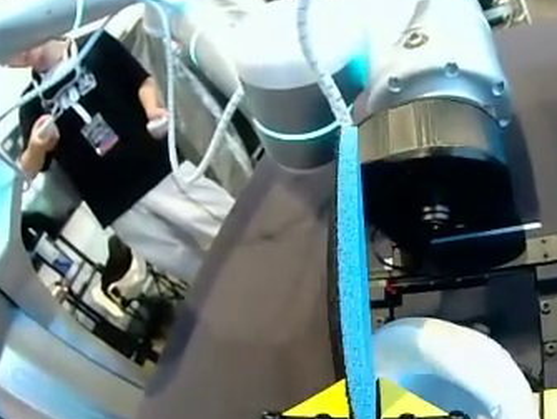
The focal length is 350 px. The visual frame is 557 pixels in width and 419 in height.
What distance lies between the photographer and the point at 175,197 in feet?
4.037

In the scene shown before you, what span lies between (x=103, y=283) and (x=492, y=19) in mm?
3730

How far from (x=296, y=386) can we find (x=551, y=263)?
215 mm

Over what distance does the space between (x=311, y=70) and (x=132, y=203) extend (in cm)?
111.5

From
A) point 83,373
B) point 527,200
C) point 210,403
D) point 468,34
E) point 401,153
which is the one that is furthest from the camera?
point 83,373

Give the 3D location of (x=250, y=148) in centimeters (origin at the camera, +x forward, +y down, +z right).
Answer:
(291.7, -50.6, -24.8)

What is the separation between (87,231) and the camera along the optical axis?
2.666 m

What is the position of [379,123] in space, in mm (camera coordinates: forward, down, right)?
(127, -33, 37)

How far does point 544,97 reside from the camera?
0.986 ft

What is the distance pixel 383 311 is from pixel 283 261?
226 mm

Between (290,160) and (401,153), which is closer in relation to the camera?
(401,153)

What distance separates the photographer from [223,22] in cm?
39.9

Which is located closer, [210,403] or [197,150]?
[210,403]

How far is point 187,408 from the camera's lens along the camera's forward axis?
1.088ft

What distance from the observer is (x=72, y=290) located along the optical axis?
3.261 ft

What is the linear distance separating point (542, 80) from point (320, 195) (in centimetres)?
32.7

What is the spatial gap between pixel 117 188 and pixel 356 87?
44.17 inches

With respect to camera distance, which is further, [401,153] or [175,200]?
[175,200]

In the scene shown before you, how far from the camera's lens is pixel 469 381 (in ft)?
0.283

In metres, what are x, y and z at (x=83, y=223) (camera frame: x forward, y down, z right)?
(2.668, 0.065, -1.684)

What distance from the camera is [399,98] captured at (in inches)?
7.47

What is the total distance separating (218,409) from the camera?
0.299m

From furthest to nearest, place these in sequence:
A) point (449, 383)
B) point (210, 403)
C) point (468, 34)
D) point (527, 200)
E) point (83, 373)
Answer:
point (83, 373) > point (210, 403) > point (527, 200) > point (468, 34) > point (449, 383)
